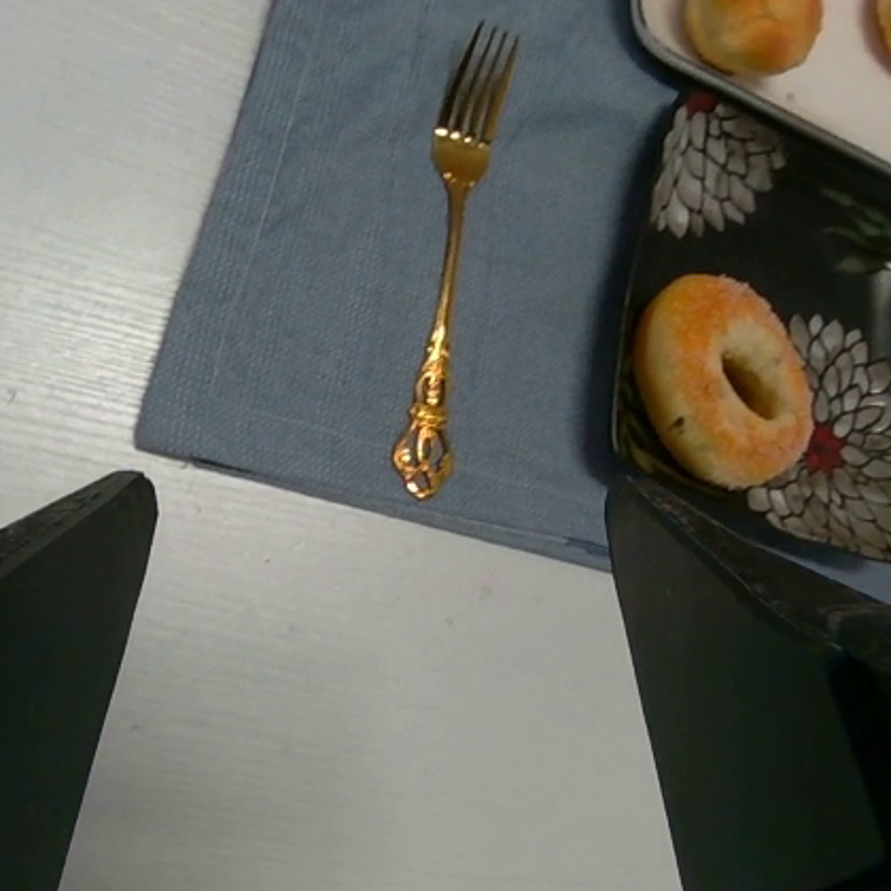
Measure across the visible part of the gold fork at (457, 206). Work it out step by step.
True size ≈ 21.3 cm
Edge pixels: (413, 494), (485, 24)
Size in the image = √((485 - 413)² + (494 - 24)²) = 475 px
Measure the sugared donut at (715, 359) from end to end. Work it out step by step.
True size ≈ 9.5 cm
Edge pixels: (669, 286), (772, 476)
Size in the image = √((772 - 669)² + (476 - 286)²) = 216 px
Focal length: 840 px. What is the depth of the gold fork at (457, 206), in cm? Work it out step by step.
Distance from the camera = focal length · true size / size in the image = 840 · 21.3 / 475 = 37.7 cm
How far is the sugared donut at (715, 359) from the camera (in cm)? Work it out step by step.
Distance from the camera = focal length · true size / size in the image = 840 · 9.5 / 216 = 36.9 cm
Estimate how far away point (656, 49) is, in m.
0.392
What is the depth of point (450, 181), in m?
0.361
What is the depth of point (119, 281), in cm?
30.5
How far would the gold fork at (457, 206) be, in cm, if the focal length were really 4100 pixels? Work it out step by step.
Distance from the camera = focal length · true size / size in the image = 4100 · 21.3 / 475 = 183.9 cm
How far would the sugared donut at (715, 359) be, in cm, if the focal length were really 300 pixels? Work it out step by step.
Distance from the camera = focal length · true size / size in the image = 300 · 9.5 / 216 = 13.2 cm
